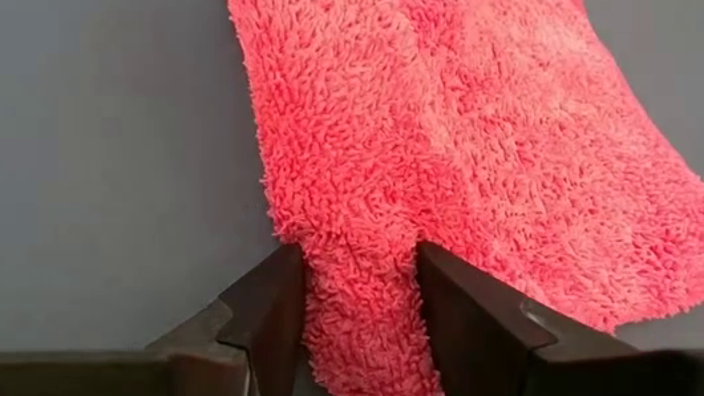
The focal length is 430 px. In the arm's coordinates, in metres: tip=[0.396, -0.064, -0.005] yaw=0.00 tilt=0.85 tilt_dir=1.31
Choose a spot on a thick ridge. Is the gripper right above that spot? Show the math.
Thick ridge: at (340, 146)
Going straight down, the gripper lands at: (356, 265)
Gap right in the image ~ -0.009 m
Gap up in the image ~ 0.025 m
Image right, in the arm's axes = (cos(yaw), sin(yaw)) = (cos(0.00), sin(0.00)) = (1.000, 0.000)
Image up, in the arm's axes = (-sin(yaw), cos(yaw)) = (0.000, 1.000)
Move = gap right * image right + gap up * image up = -0.009 * (1.000, 0.000) + 0.025 * (0.000, 1.000) = (-0.009, 0.025) m
Target = tip + move = (0.396, -0.064) + (-0.009, 0.025) = (0.387, -0.039) m
Length of the move = sqrt((-0.009)**2 + 0.025**2) = 0.027 m
Lined up (within 0.02 m)? 0.027 >= 0.02, so no
